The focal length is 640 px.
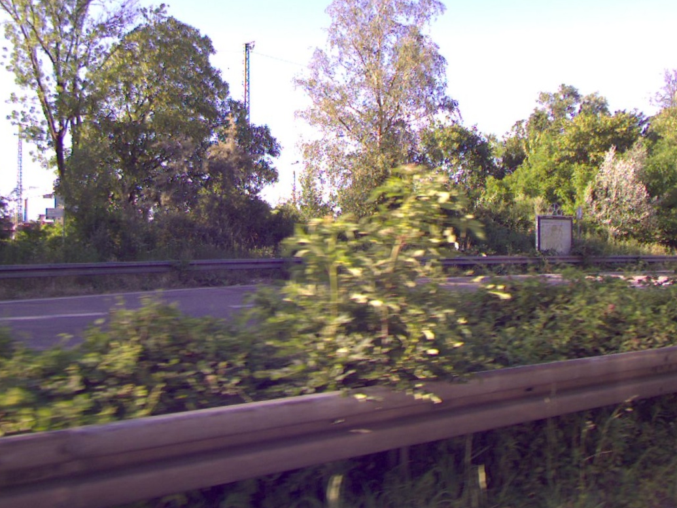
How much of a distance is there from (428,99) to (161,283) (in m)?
15.4

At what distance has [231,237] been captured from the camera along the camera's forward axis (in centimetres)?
2247

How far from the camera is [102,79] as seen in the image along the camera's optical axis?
32794 millimetres

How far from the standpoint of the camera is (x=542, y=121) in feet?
220

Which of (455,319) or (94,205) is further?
(94,205)

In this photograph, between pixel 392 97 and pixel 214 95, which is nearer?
pixel 392 97

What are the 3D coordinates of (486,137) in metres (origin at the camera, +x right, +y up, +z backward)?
(13.92, 10.62, -62.28)

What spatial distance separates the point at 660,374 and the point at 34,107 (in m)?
38.9

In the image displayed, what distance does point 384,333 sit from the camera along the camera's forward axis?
126 inches

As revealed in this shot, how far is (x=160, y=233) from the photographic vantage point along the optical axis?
878 inches

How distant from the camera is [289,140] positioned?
29544 millimetres

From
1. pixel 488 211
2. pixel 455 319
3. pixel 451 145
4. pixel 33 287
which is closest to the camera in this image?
pixel 455 319

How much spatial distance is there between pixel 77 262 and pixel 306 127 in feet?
46.2

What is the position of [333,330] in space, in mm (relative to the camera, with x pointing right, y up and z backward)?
(-30, -341, -3008)

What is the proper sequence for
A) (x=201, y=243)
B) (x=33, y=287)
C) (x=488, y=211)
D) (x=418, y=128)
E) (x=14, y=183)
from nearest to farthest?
(x=33, y=287) < (x=14, y=183) < (x=201, y=243) < (x=418, y=128) < (x=488, y=211)

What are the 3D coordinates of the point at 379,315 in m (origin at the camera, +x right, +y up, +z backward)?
(0.20, -0.29, -3.20)

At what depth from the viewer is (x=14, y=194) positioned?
18.0 meters

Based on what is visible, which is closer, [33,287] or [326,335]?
[326,335]

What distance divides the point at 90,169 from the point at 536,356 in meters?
18.8

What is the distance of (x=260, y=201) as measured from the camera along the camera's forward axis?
948 inches

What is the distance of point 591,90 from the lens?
230 feet

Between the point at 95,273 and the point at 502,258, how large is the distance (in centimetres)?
1444

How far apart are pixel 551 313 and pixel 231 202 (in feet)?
69.3
